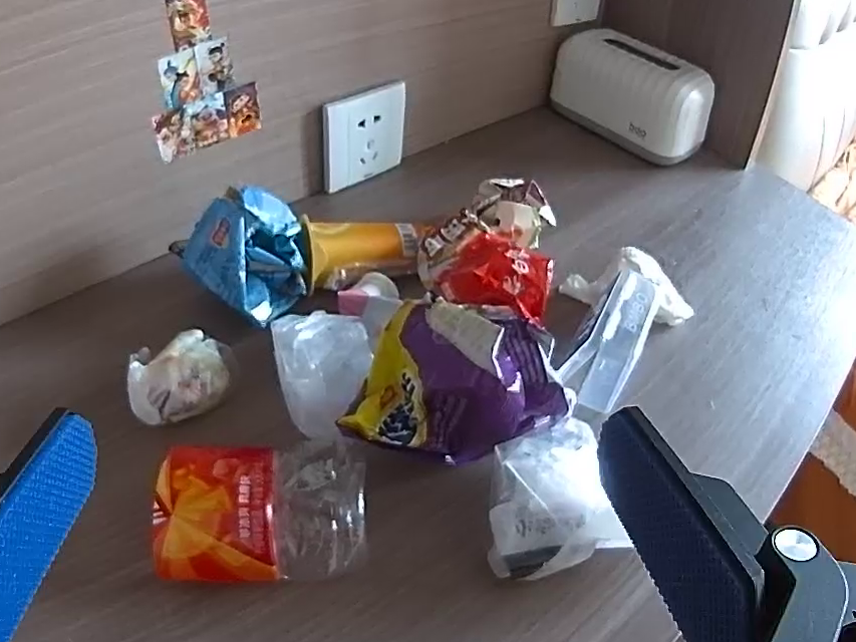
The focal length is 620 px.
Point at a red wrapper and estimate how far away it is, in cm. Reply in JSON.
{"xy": [491, 272], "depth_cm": 37.2}
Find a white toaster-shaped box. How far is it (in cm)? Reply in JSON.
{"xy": [619, 86], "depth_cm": 57.1}
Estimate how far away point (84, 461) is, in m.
0.105
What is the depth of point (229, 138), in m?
0.459
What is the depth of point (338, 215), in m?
0.515
